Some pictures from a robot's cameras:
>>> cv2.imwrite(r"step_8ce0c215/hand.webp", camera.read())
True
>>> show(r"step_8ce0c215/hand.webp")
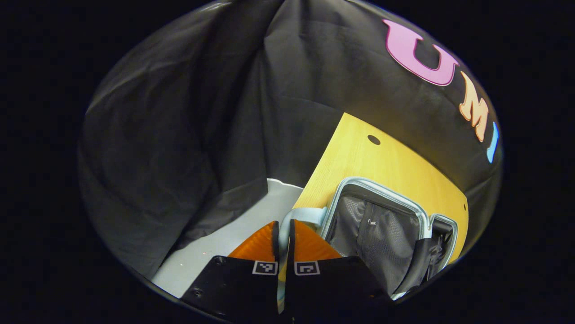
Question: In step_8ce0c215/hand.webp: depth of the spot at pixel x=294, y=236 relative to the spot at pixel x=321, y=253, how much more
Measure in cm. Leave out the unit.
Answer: 2.5

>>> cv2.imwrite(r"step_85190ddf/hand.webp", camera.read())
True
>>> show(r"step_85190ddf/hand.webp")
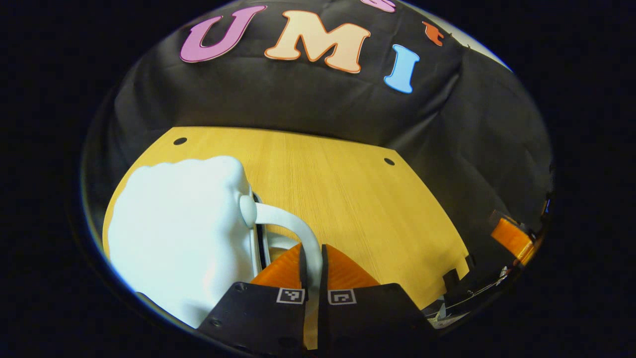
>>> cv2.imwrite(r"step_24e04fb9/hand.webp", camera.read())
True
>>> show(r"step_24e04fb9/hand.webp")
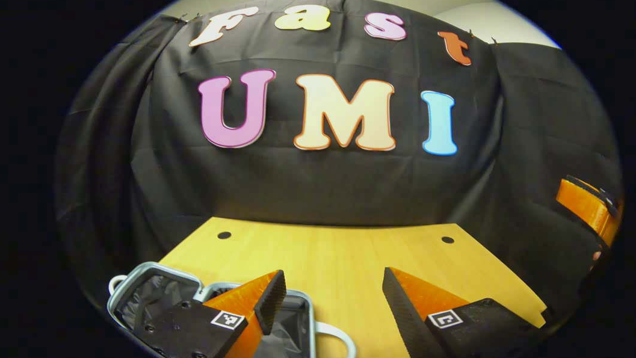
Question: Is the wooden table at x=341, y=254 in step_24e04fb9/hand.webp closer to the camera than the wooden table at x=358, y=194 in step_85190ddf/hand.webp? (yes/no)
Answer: no

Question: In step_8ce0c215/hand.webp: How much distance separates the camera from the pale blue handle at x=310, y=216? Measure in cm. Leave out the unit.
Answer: 14.7

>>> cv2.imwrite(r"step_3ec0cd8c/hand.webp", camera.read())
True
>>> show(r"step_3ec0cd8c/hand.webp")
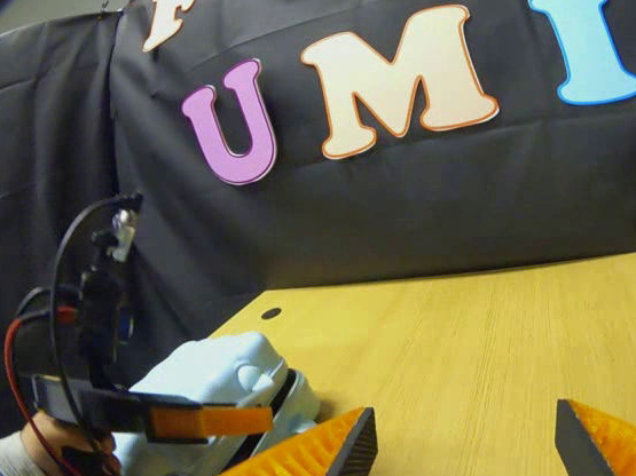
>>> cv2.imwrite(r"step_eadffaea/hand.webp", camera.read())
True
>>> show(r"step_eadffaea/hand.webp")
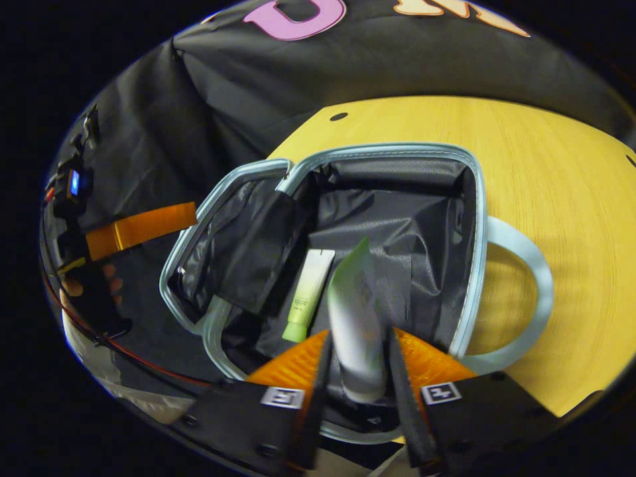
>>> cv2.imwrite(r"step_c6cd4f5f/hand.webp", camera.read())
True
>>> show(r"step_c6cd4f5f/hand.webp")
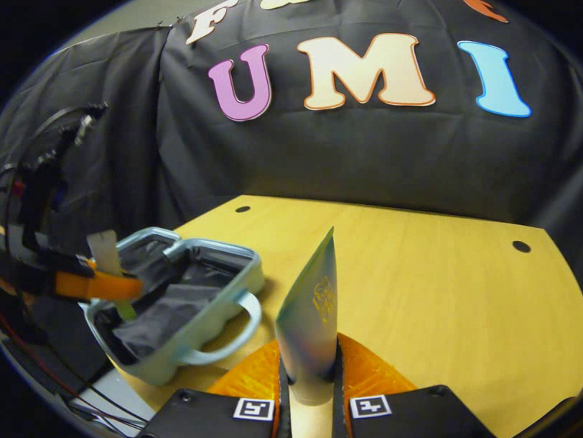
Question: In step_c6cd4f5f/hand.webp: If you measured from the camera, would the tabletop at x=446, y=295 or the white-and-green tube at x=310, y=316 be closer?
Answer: white-and-green tube

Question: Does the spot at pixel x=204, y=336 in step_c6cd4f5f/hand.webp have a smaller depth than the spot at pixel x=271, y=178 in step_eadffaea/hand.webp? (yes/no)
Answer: yes

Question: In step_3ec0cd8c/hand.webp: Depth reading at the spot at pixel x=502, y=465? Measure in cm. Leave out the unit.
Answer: 28.8

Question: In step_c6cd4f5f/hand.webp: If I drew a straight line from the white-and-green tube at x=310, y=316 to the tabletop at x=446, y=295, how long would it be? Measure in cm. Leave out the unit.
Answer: 36.5

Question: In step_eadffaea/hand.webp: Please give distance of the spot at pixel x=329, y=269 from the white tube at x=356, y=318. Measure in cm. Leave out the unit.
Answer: 16.0

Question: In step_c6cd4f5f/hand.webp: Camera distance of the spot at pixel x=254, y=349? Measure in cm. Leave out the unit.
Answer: 28.4

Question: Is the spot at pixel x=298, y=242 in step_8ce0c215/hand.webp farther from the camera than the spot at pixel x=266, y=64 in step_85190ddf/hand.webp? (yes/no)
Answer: no

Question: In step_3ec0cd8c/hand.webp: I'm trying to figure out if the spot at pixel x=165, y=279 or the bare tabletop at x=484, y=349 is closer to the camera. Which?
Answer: bare tabletop at x=484, y=349

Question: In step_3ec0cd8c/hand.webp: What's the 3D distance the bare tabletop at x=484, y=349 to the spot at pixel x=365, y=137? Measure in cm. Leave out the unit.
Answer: 51.8

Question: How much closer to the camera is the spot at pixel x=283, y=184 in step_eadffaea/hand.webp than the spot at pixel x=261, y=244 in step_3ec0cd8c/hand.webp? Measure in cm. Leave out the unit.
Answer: 64.6

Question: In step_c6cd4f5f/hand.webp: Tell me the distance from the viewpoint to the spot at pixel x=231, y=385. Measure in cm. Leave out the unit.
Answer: 7.6

